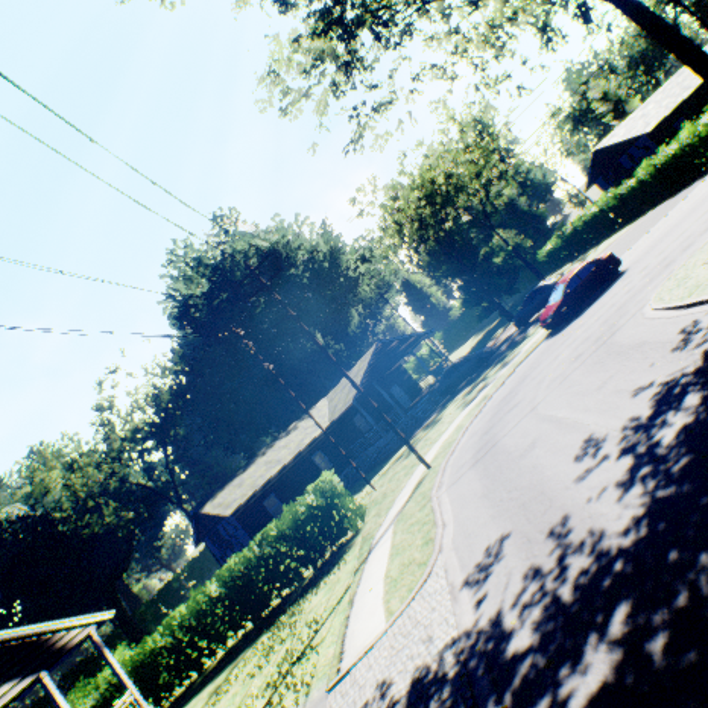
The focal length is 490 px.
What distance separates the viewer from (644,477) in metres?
8.07

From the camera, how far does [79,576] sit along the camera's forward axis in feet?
201

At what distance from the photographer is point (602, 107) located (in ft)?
230

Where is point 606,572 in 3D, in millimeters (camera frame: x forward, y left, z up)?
(6925, -3416, -2923)

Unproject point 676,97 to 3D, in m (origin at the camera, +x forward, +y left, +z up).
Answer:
(38.20, -25.81, 20.60)

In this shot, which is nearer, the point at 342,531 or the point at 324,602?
the point at 324,602

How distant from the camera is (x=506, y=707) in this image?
6.31 metres

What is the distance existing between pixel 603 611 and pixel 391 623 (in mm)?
5611

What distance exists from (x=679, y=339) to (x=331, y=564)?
15025mm

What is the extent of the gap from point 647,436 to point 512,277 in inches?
2146

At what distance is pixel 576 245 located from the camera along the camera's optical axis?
169ft

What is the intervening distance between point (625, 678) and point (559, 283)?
22596 mm

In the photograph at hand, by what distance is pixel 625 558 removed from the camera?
22.5 feet

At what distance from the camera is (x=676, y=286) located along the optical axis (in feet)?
49.0

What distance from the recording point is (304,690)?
11.7 meters

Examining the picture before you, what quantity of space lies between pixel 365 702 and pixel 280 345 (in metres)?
45.3

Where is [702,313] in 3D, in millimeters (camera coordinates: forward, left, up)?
(11934, -8406, 1018)

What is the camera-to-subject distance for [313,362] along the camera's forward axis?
52040 mm

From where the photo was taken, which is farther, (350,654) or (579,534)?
(350,654)

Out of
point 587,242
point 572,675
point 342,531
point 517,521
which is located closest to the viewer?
point 572,675

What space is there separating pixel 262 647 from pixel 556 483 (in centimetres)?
1304

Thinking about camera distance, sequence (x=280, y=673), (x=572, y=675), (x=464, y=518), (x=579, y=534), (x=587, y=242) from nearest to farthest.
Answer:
(x=572, y=675)
(x=579, y=534)
(x=464, y=518)
(x=280, y=673)
(x=587, y=242)

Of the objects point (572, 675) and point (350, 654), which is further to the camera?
point (350, 654)
